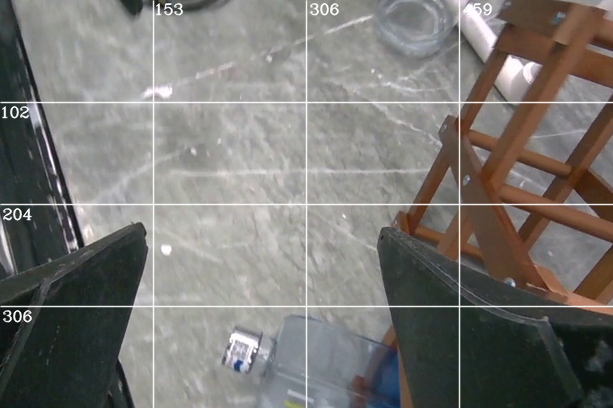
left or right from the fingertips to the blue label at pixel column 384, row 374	right
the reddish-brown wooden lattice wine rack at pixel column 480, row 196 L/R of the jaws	right
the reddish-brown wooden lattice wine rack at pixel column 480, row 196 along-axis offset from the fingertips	7 cm
